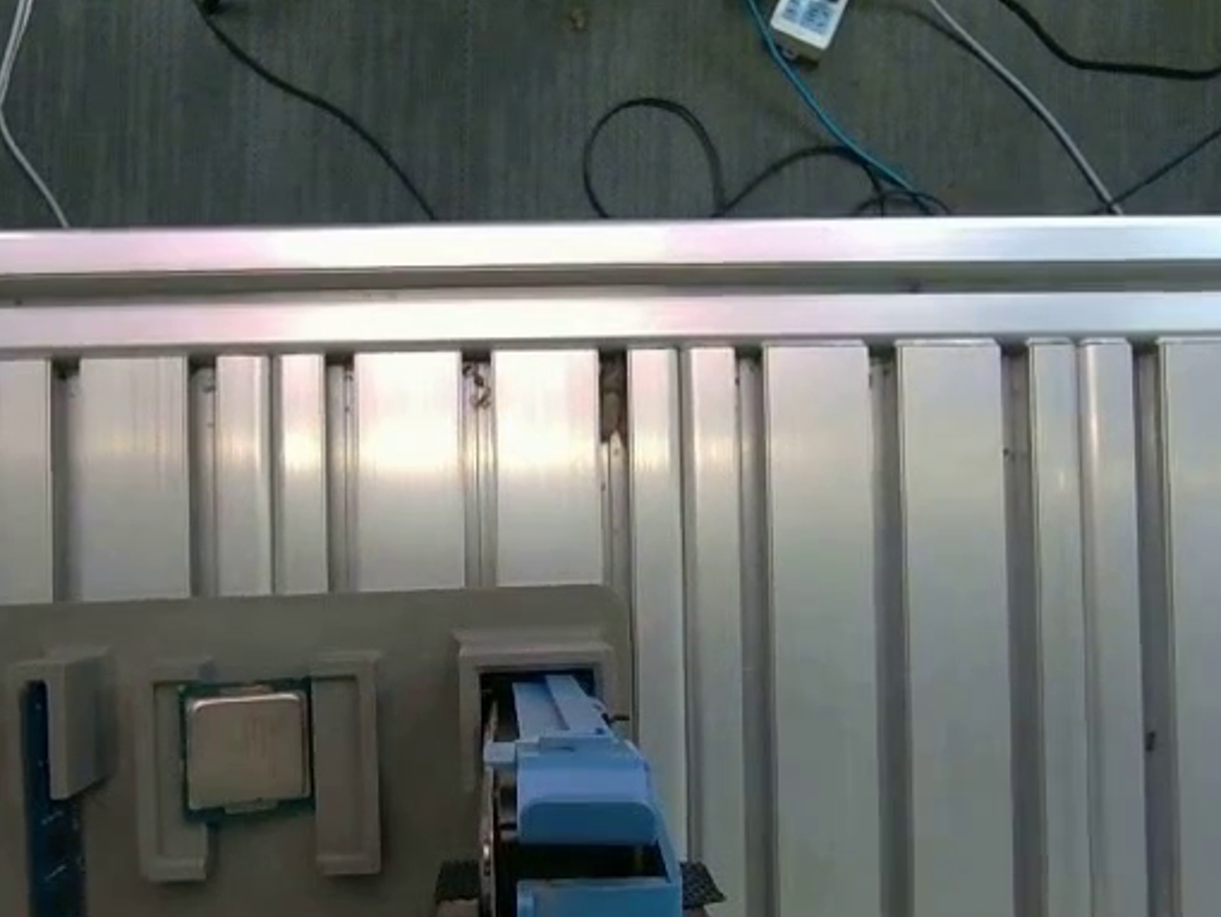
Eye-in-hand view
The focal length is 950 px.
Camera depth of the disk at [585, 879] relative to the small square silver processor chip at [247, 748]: closer.
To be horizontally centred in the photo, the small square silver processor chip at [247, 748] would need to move right.
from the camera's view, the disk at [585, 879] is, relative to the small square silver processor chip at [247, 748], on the right.
